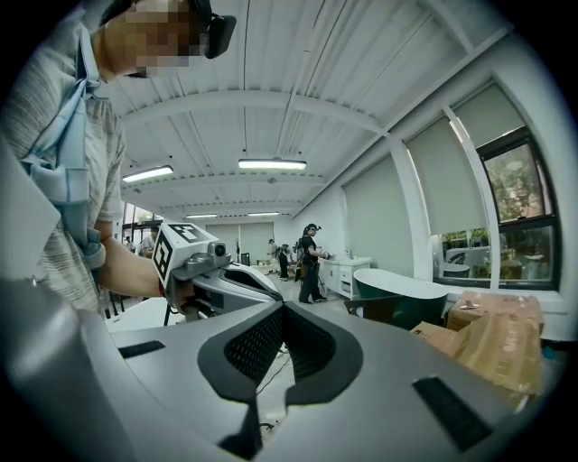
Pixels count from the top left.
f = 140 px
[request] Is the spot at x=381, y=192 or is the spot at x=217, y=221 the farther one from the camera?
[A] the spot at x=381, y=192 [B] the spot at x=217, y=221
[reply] [B]
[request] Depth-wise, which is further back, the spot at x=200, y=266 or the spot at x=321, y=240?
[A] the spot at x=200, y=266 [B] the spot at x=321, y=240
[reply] [B]
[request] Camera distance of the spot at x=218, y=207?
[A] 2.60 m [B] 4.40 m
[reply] [B]
